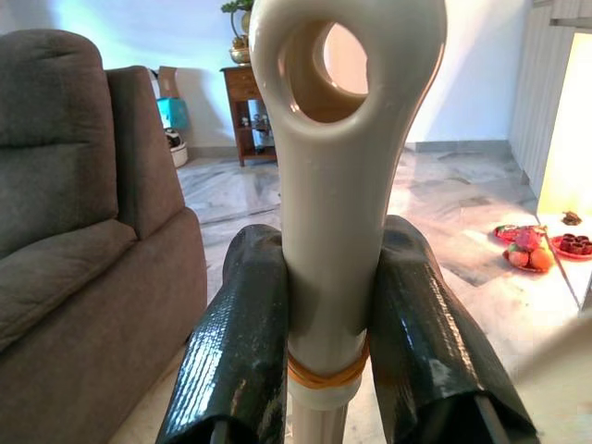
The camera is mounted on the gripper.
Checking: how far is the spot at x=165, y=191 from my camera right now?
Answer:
961 millimetres
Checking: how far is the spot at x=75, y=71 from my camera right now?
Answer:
785 millimetres
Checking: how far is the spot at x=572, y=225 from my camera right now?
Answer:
1522 millimetres
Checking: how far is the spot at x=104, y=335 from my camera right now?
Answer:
796 millimetres
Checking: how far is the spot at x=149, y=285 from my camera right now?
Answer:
896 millimetres
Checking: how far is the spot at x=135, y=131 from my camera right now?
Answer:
876 millimetres
